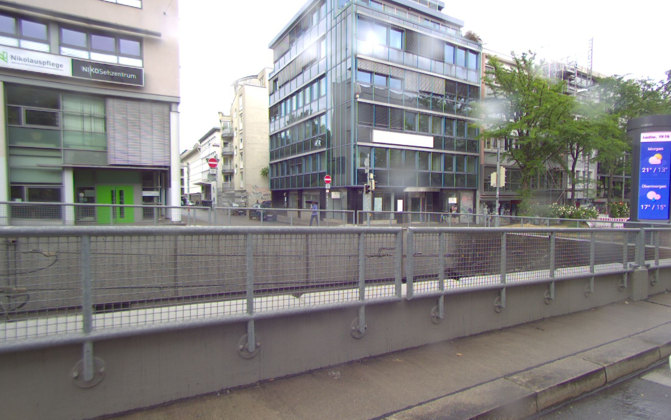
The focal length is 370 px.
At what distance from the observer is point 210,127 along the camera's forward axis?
236 ft

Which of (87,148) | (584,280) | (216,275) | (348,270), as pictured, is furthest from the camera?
(87,148)

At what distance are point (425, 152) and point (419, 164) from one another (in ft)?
22.6

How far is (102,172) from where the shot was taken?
20.5 meters

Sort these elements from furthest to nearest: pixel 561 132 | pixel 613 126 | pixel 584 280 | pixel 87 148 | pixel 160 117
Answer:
pixel 613 126 > pixel 561 132 > pixel 160 117 > pixel 87 148 > pixel 584 280

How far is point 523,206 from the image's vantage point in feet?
103

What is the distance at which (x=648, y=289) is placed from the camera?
20.9ft

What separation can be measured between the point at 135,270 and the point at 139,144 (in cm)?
1306

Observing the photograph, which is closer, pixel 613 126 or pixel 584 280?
pixel 584 280

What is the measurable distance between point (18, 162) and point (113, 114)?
188 inches

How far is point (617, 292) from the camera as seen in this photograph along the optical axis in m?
5.89

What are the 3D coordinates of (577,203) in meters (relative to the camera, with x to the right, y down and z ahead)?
(23.71, -0.56, 35.94)

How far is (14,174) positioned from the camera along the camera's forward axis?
1743 centimetres

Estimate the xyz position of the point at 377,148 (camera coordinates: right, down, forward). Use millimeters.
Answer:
(3599, -5065, 31345)

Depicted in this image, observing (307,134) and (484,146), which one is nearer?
(307,134)

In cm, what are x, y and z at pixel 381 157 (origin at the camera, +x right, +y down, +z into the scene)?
(402, -436, 3188)

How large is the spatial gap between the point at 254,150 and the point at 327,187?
29961mm

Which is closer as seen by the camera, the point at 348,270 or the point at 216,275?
the point at 216,275

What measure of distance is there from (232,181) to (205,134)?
26.3 metres

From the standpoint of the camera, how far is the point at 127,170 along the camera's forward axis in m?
21.1

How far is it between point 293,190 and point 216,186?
38.7 meters

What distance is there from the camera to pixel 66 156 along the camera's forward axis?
1854 cm

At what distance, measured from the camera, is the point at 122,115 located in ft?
64.4
